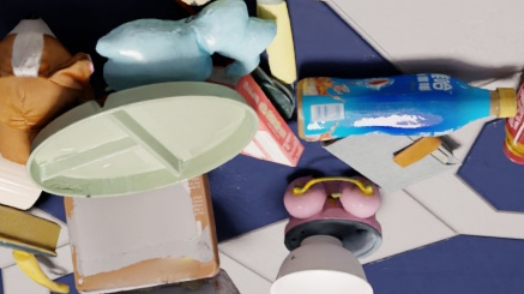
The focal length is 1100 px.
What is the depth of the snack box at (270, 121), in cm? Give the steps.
Edges: (216, 67), (288, 166)
Real span ≈ 12.7 cm
Span in pixels = √((288 − 216)² + (166 − 67)²) = 122 px
Distance = focal length × real span ÷ span in pixels = 1100 × 12.7 ÷ 122 = 114.5 cm
